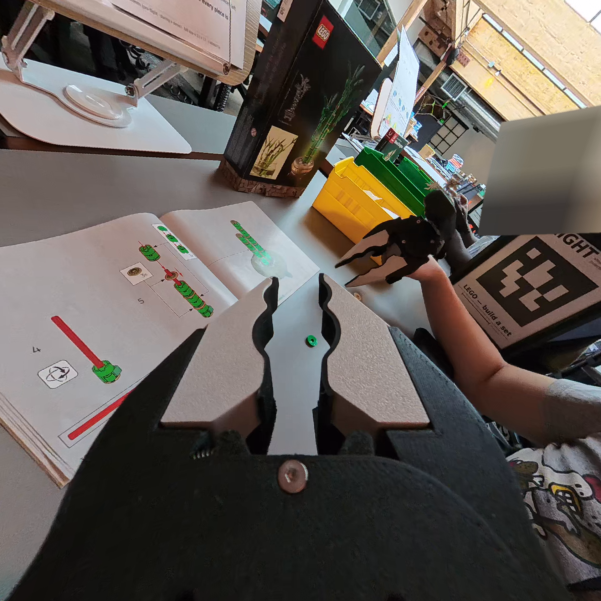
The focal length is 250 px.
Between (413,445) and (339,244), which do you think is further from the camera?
(339,244)

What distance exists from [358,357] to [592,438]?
0.439m

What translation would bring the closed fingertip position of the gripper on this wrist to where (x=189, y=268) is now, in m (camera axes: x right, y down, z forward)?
(-0.120, -0.020, 0.121)

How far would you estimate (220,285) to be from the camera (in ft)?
0.953

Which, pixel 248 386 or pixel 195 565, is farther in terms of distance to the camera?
pixel 248 386

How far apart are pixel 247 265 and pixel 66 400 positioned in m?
0.228

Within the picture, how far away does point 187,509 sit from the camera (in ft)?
0.150

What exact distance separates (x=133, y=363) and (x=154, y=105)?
0.491 m

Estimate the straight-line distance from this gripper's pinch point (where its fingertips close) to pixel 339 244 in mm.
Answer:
435

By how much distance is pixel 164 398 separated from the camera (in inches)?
2.74

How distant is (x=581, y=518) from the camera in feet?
0.835

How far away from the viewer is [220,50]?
0.331 m

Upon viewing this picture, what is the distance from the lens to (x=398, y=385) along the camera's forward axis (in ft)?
0.238

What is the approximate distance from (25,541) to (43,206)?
25.7cm

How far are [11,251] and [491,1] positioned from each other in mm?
6965

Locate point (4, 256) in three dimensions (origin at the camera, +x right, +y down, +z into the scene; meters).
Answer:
(-0.229, -0.034, 0.196)

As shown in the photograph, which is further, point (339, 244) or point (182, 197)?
point (339, 244)

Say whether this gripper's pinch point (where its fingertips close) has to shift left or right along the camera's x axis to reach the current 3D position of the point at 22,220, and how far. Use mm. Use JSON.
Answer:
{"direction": "left", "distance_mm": 240}

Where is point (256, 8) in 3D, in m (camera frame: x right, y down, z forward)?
(-0.061, -0.407, 0.352)

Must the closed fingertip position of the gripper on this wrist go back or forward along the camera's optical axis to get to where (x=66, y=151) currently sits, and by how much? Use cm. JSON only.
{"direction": "forward", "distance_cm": 13.9}

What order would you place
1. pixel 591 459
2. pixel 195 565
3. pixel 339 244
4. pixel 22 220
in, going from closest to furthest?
pixel 195 565
pixel 22 220
pixel 591 459
pixel 339 244

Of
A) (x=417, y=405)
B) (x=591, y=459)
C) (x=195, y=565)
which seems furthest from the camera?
(x=591, y=459)

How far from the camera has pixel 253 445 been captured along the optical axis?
0.717ft

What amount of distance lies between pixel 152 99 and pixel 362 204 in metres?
0.446

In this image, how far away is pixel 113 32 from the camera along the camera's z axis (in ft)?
0.813

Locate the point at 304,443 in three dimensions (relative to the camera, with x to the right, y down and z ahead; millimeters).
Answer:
(4, 140, 247)

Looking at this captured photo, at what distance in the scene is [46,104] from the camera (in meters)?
0.305
